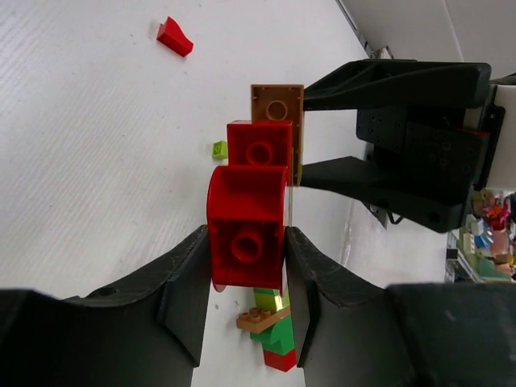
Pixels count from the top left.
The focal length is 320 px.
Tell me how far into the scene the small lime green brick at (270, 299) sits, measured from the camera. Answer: 34.5 cm
